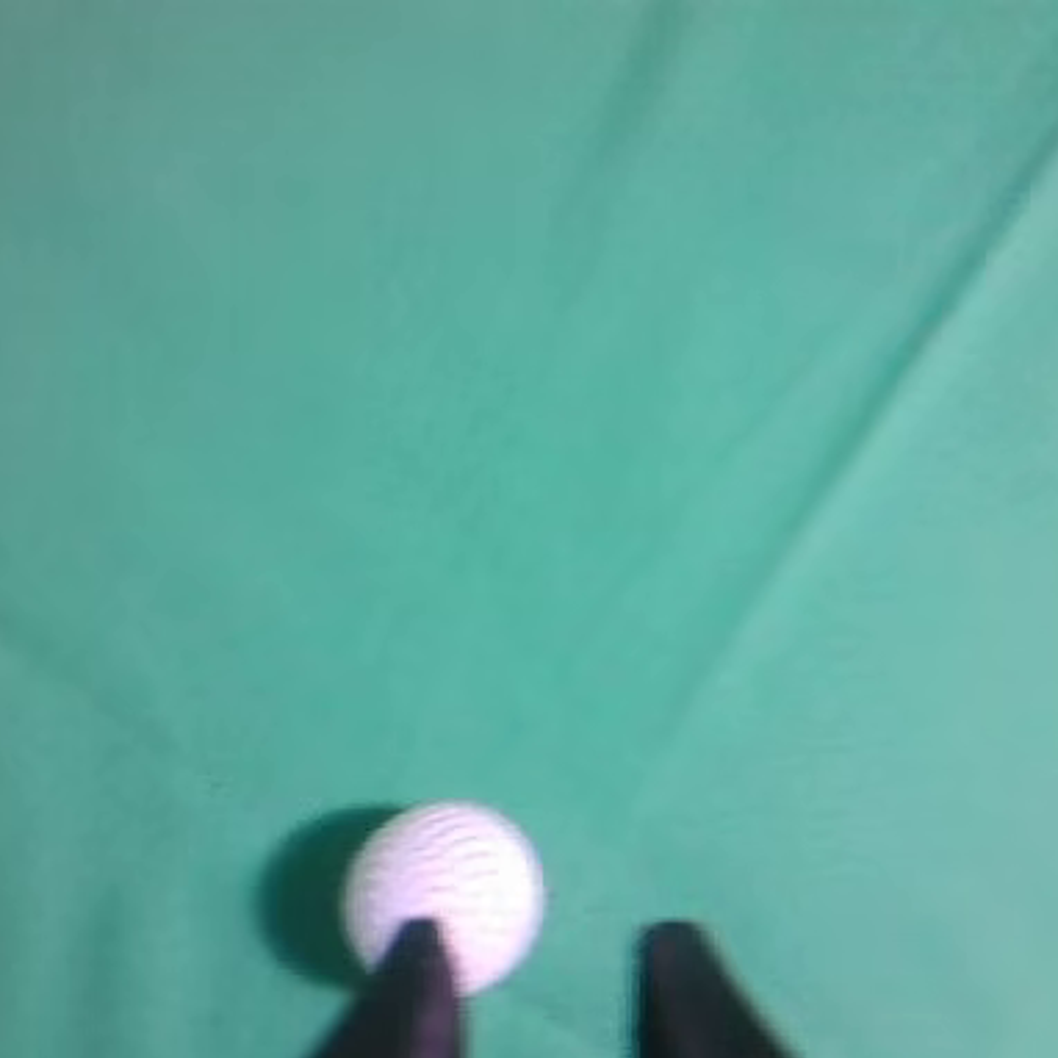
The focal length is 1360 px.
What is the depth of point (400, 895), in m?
0.33
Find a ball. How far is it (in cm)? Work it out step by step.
Location: (452, 865)
Opposite edges: (353, 868), (541, 916)
Size in the image = sqrt((541 - 353)**2 + (916 - 868)**2) = 194 px
Real size ~ 5.0 cm
Distance from the camera = focal length * real size / size in the image = 1360 * 5.0 / 194 = 35.1 cm
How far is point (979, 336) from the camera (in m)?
0.40
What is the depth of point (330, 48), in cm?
39.8
